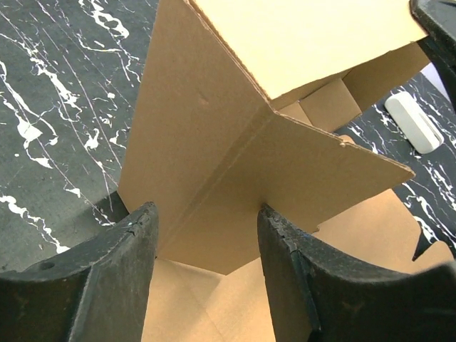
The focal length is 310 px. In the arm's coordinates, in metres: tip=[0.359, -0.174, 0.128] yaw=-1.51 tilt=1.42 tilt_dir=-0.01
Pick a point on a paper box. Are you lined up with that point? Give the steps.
Paper box: at (264, 68)
Spot straight below the gripper: (206, 210)
Error right in the picture ≈ -0.011 m (measured in the arm's xy plane; from this camera angle, the point appears right of the landing spot)
Error up in the picture ≈ 0.022 m
Picture right, in the arm's axes = (cos(yaw), sin(yaw)) = (cos(-1.51), sin(-1.51)) = (0.061, -0.998)
Picture up, in the arm's axes = (-sin(yaw), cos(yaw)) = (0.998, 0.061)
Move = error right × picture right + error up × picture up = -0.011 × (0.061, -0.998) + 0.022 × (0.998, 0.061) = (0.021, 0.012) m
Target = tip + move = (0.359, -0.174) + (0.021, 0.012) = (0.380, -0.162) m
Length of the move = √(0.021² + 0.012²) = 0.024 m
Lined up (within 0.02 m)? 0.024 ≥ 0.02, so no
